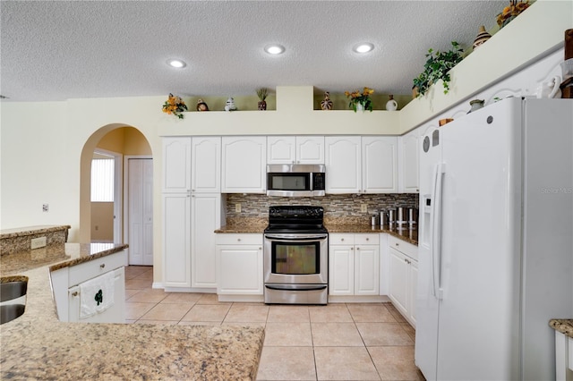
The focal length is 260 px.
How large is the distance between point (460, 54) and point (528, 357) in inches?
98.5

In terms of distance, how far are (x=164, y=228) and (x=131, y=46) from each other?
2087 mm

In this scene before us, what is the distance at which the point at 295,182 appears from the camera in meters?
3.32

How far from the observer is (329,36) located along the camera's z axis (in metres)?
2.19

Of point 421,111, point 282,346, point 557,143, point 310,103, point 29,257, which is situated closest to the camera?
point 557,143

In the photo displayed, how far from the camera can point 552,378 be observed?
3.67ft

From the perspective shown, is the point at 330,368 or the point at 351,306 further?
the point at 351,306

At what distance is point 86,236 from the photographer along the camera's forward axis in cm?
379

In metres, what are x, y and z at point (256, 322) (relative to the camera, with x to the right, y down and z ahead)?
(-0.31, 1.38, 2.70)

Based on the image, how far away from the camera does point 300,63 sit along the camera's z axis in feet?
8.77

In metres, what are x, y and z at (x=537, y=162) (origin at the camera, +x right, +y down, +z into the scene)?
(1.09, -0.12, 1.13)

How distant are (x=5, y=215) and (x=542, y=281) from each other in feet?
19.3

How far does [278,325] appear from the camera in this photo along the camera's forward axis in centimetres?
262

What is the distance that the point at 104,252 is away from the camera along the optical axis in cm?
187

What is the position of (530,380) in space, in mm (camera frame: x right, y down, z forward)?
(1057, 824, 1122)

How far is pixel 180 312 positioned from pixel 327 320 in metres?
1.63

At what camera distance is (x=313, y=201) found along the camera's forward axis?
3652 mm

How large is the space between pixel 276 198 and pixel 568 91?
9.59 feet

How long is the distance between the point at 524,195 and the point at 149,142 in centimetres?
390

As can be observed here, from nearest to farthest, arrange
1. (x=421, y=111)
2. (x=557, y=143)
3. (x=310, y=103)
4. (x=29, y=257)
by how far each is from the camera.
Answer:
(x=557, y=143), (x=29, y=257), (x=421, y=111), (x=310, y=103)

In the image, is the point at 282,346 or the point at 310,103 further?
the point at 310,103

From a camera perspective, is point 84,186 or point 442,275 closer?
point 442,275

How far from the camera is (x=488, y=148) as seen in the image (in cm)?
123
